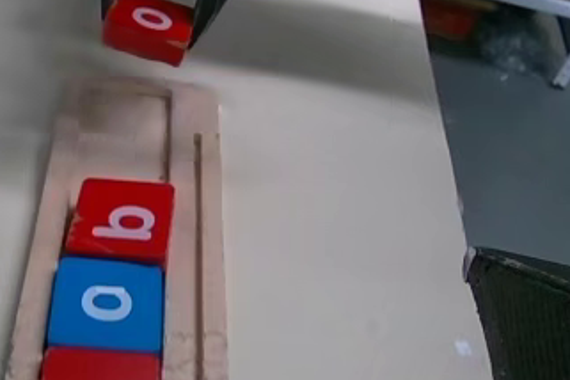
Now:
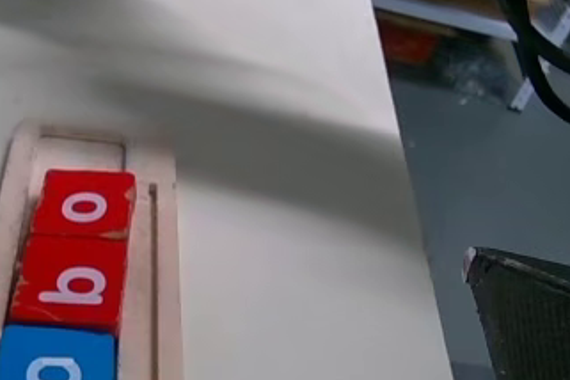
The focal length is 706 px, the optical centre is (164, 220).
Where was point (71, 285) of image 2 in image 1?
[122, 221]
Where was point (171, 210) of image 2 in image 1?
[215, 158]
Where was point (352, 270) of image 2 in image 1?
[387, 220]
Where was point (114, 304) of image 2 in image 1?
[162, 240]
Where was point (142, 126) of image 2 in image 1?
[188, 84]
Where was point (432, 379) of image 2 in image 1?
[461, 321]
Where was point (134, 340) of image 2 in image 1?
[180, 275]
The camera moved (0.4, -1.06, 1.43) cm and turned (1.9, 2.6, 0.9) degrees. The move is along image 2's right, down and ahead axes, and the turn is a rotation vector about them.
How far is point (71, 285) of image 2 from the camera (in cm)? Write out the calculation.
In image 1: (122, 221)
Lens distortion: small
Corrected for the turn = (122, 221) rotated by (-1.9, -2.6, -0.9) degrees = (90, 245)
Disparity in y = 245 - 285 = -40 px
Pixels from centre = 245 - 220 = 25 px
Depth = (focal length · move down - pixels from centre · move ahead) / disparity = (706 · (-1.06) - 25 · 1.43) / (-40) = (-748.36 - 35.75) / (-40) = -784.11 / (-40) = 19.6 cm
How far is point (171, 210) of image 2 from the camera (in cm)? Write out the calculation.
In image 1: (215, 158)
Lens distortion: small
Corrected for the turn = (215, 158) rotated by (-1.9, -2.6, -0.9) degrees = (182, 181)
Disparity in y = 181 - 210 = -29 px
Pixels from centre = 181 - 220 = -39 px
Depth = (focal length · move down - pixels from centre · move ahead) / disparity = (706 · (-1.06) - (-39) · 1.43) / (-29) = (-748.36 - (-55.77)) / (-29) = -692.59 / (-29) = 23.9 cm
